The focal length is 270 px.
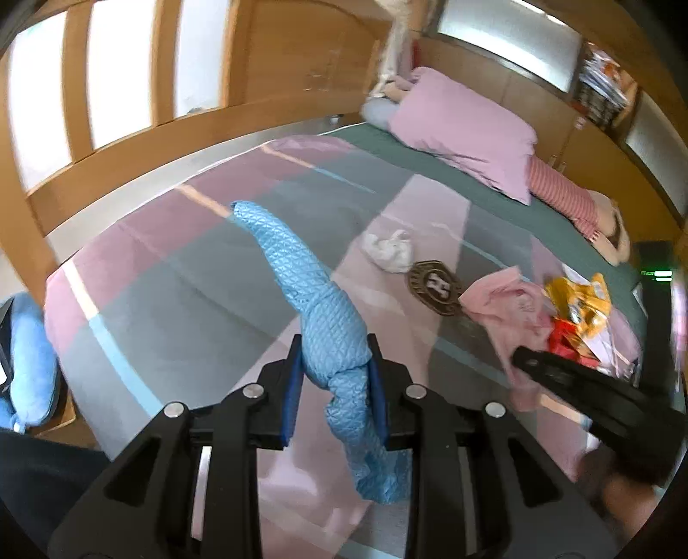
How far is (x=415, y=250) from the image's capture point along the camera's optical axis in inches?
13.01

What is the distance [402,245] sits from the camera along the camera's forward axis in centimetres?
28.6

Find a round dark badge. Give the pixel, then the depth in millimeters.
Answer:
(437,286), 292 millimeters

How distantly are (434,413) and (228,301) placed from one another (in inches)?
8.05

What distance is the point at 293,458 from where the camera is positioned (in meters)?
0.148

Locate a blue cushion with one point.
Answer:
(26,366)

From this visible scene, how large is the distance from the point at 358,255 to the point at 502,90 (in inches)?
48.53

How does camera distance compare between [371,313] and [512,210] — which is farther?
[512,210]

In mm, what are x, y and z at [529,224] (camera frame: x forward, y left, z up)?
(522, -496, 131)

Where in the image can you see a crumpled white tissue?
(387, 247)

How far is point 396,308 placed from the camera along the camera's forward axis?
0.256m

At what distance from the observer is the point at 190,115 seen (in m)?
0.322

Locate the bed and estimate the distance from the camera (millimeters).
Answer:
[172, 310], 206 millimeters

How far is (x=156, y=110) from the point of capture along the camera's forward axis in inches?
10.34

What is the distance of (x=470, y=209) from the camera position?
469mm

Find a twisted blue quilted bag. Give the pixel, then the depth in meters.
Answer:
[301,275], 0.124 meters

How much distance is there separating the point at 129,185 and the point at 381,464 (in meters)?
0.434

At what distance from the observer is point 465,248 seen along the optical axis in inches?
14.24

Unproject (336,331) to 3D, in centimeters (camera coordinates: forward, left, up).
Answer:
(10.4, -0.1, -2.2)

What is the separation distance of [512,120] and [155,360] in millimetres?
1118

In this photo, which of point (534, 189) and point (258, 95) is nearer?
point (258, 95)

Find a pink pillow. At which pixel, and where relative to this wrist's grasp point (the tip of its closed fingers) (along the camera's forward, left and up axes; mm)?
[465,125], offset (500, -398, 490)

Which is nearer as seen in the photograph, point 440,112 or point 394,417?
point 394,417
